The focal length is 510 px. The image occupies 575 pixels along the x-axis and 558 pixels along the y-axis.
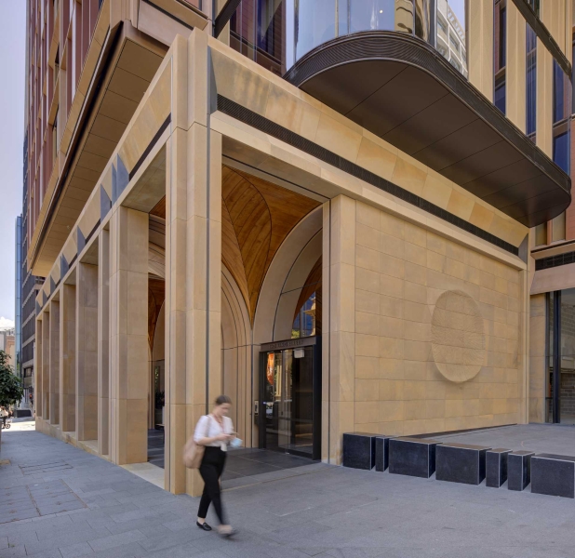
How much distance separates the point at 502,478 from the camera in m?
8.57

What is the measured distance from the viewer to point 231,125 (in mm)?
9758

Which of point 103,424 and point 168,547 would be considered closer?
point 168,547

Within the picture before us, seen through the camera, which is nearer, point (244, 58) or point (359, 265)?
point (244, 58)

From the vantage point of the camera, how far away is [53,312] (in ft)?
80.8

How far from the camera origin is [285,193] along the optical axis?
13.7 m

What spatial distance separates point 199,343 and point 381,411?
5848mm

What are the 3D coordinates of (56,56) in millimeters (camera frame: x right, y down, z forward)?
(-11630, -11209, 25438)

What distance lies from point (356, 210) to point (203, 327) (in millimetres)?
5550

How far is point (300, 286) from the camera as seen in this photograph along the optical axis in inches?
638

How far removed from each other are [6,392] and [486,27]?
1766 centimetres

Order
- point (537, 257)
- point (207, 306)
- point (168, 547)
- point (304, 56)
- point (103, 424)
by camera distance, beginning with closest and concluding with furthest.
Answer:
point (168, 547)
point (207, 306)
point (304, 56)
point (103, 424)
point (537, 257)

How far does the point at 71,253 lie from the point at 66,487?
11.8m

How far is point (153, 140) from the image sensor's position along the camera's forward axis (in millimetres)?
10555

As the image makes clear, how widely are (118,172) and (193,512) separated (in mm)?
8564

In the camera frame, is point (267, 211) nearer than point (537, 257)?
Yes

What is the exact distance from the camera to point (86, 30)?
59.2 ft

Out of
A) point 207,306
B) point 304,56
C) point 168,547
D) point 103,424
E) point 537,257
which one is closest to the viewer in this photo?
point 168,547

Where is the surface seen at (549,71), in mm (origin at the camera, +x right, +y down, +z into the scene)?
(10026, -7961, 19359)

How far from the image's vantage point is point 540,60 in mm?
18938

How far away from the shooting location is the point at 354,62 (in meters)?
10.5

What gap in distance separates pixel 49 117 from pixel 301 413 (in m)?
21.9

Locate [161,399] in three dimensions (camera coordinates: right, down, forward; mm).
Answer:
(-6014, 5748, 24125)
